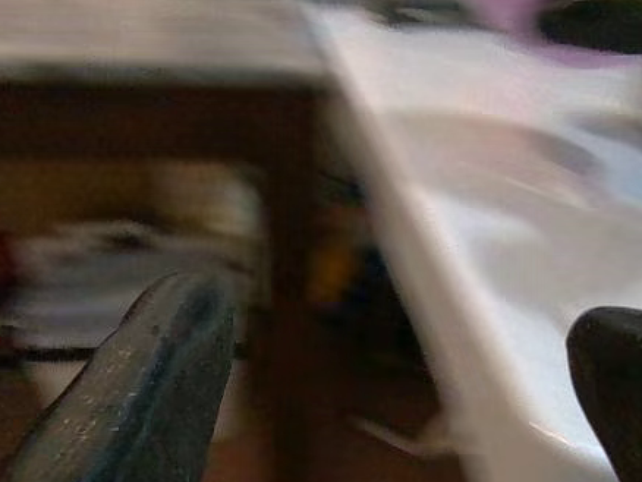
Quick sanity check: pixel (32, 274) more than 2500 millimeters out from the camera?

No.

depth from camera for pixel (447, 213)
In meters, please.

0.274

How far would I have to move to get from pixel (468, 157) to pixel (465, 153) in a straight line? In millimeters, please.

9

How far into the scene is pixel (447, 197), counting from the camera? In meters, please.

0.291

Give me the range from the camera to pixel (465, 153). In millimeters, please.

349

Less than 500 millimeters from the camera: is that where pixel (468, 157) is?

Yes.

